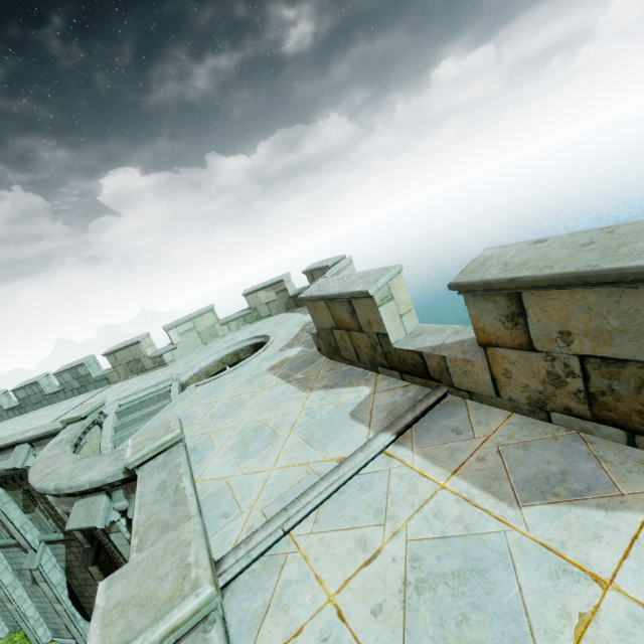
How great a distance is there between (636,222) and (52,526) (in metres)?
19.4

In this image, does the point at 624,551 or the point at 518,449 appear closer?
the point at 624,551

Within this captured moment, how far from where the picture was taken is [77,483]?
5.62 m

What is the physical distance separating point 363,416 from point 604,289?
290 cm

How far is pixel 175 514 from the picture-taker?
364 cm

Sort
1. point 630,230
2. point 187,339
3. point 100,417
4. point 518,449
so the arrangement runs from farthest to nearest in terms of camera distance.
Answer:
point 187,339, point 100,417, point 518,449, point 630,230

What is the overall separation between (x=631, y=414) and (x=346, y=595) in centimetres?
242

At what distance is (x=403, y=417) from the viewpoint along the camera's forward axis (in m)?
3.75

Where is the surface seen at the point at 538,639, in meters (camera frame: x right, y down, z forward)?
(1.14, 1.67, 1.69)

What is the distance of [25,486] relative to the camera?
12.5m

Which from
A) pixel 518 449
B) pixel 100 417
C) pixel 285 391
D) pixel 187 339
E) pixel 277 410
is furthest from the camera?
pixel 187 339

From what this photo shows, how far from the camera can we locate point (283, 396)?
586cm

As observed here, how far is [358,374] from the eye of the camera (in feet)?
18.0

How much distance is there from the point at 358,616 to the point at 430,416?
2.07 m

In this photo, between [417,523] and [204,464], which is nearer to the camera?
[417,523]

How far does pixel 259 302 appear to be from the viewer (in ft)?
47.1

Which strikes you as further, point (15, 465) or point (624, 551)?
point (15, 465)

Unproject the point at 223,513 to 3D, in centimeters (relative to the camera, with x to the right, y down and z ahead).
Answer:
(-109, 213, 358)

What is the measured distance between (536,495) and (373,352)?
287cm

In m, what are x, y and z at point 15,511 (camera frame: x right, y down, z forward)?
(-12.42, 7.69, 13.05)

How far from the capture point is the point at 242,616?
243cm

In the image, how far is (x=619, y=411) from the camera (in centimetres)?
239

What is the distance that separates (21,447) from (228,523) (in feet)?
40.7
